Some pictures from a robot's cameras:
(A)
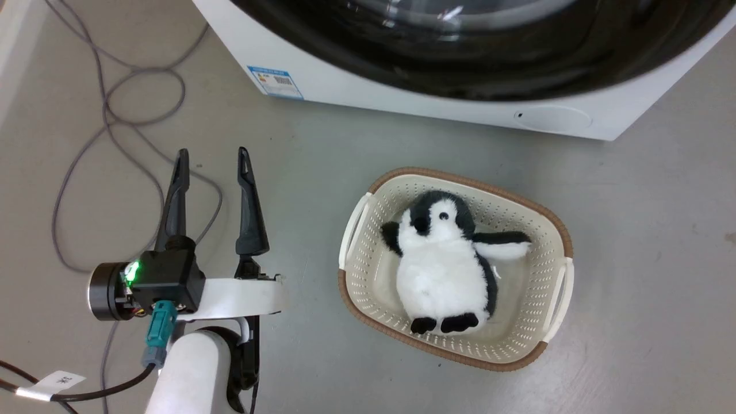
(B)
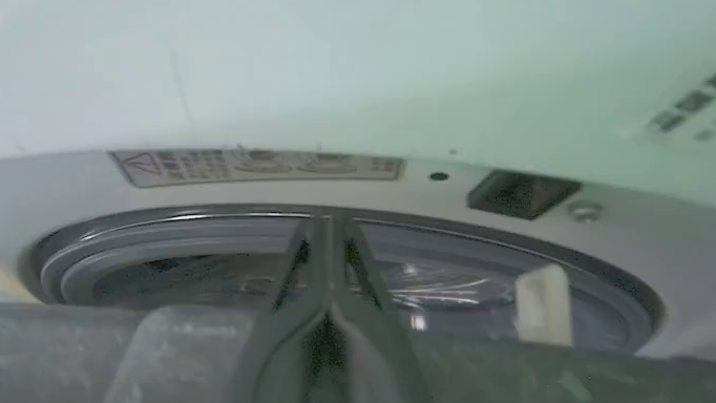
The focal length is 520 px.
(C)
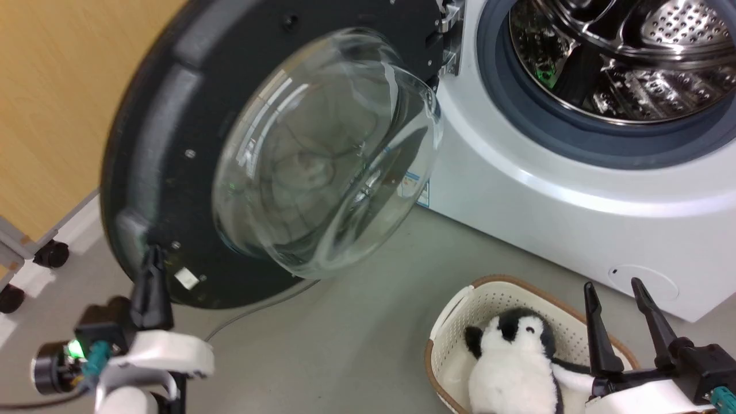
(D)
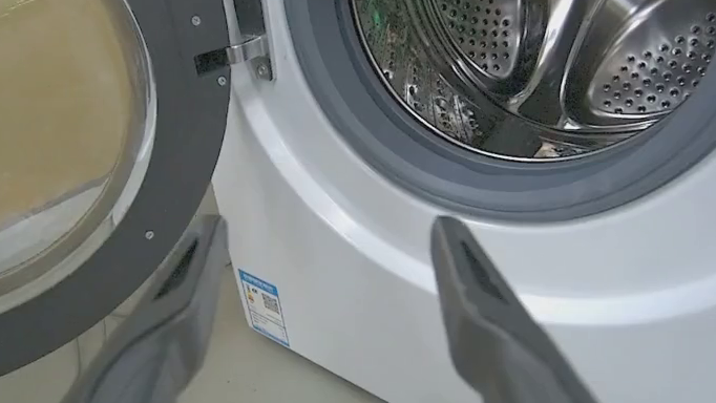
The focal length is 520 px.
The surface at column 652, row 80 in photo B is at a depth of 0.07 metres.
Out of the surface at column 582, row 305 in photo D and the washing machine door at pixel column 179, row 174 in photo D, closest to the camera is the surface at column 582, row 305 in photo D.
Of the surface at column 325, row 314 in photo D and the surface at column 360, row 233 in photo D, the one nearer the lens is the surface at column 360, row 233 in photo D.
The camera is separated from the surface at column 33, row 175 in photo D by 0.40 metres.
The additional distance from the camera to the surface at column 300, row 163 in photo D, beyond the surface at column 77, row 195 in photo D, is 0.09 metres.
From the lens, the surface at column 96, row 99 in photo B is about 0.08 metres away.
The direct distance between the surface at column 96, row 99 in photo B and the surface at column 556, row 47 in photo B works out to 0.07 metres.
